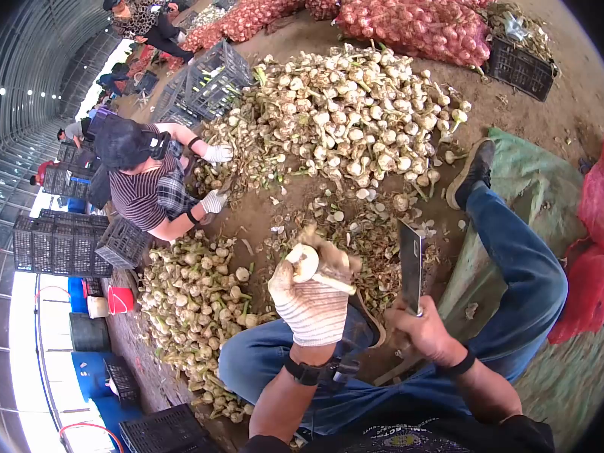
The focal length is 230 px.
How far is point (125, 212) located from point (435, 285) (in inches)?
44.87

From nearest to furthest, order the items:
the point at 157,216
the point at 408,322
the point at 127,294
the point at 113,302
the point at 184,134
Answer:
the point at 408,322
the point at 157,216
the point at 184,134
the point at 113,302
the point at 127,294

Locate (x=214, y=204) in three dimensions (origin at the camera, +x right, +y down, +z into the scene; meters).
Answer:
(-0.367, -0.094, 0.923)

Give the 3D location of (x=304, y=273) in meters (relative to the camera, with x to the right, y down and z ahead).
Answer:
(0.004, 0.056, 0.274)

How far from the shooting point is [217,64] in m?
1.195

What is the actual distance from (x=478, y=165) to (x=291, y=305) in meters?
0.680

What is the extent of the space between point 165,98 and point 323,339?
6.067ft

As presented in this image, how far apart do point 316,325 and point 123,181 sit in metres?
0.838

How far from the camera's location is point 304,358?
276 millimetres

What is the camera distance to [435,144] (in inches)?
26.47

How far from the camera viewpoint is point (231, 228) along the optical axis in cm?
100.9

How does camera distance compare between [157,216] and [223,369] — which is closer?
[223,369]

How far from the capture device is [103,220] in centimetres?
181.0

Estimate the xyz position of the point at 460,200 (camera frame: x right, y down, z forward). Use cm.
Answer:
(47.6, -8.2, 57.8)

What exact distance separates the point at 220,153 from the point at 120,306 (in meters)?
1.249

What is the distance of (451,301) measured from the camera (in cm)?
57.2

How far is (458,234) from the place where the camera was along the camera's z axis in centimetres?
61.5

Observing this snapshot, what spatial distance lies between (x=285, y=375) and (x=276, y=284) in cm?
15.2

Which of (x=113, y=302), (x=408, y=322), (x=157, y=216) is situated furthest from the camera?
(x=113, y=302)

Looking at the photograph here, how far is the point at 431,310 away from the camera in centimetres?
28.2

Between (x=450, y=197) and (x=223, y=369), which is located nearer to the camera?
(x=223, y=369)

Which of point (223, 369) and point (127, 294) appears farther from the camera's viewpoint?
point (127, 294)

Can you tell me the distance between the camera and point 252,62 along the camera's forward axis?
126.0 centimetres
